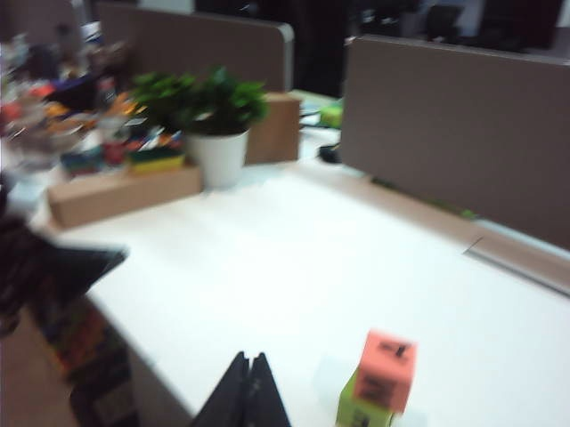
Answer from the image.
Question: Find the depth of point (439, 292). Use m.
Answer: 0.641

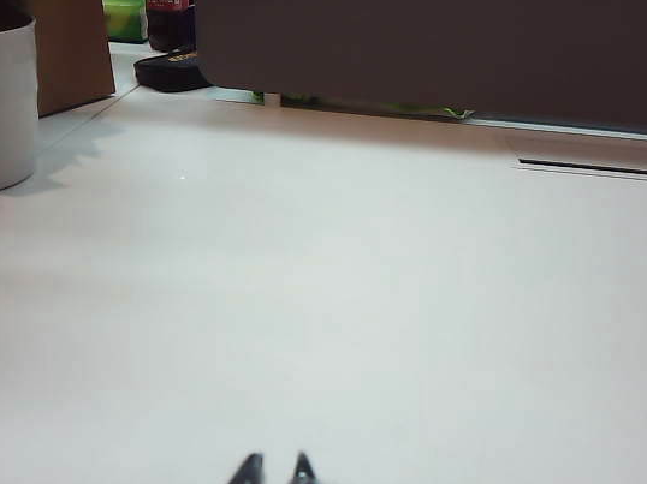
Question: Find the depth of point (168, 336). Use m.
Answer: 0.340

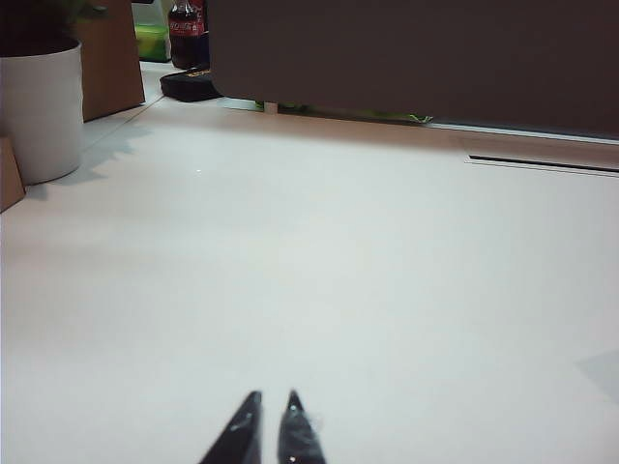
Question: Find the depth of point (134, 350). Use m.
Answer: 0.292

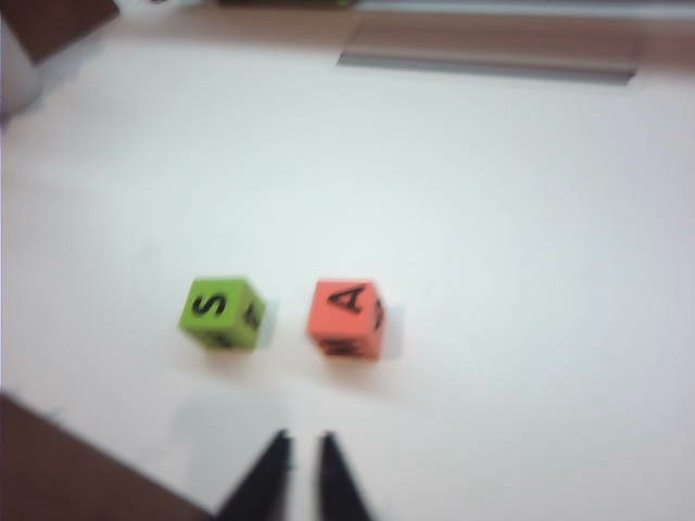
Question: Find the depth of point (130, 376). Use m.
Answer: 0.468

